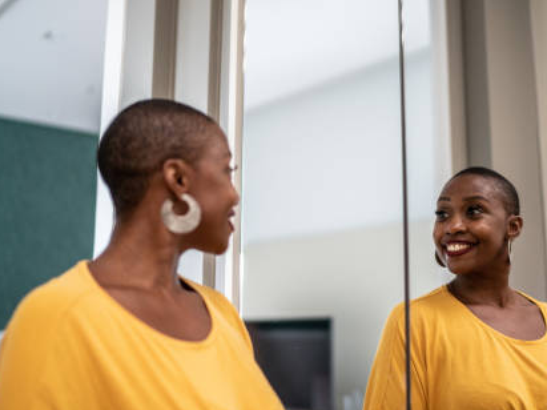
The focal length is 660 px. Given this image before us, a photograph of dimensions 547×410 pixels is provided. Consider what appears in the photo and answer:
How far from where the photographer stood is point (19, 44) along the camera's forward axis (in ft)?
7.25

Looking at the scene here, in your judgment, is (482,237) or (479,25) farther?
(479,25)

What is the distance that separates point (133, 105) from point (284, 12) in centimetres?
47

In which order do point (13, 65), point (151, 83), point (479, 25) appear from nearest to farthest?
point (151, 83)
point (479, 25)
point (13, 65)

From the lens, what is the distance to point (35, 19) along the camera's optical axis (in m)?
2.23

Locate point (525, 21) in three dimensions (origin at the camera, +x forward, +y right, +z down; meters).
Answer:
(1.25, 0.49, -0.36)

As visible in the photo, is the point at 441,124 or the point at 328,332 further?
the point at 441,124

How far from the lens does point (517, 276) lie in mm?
977

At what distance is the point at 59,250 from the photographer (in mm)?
3056

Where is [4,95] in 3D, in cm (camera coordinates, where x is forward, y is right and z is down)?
(139, -55, -23)

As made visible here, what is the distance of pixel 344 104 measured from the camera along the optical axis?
102cm

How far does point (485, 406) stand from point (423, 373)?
9cm

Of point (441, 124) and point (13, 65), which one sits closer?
point (441, 124)

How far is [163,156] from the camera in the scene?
68 cm

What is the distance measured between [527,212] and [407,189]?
0.22m

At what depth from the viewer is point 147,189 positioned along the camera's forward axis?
678 millimetres

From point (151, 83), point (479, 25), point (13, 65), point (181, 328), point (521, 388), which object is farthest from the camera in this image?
point (13, 65)

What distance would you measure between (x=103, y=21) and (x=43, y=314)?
1874 mm

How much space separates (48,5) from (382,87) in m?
1.55

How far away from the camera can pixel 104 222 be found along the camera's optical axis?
3.17ft

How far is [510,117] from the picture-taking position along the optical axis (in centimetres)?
121

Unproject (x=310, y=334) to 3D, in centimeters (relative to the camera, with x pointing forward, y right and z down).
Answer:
(93, 5, 18)

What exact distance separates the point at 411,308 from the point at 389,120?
31cm
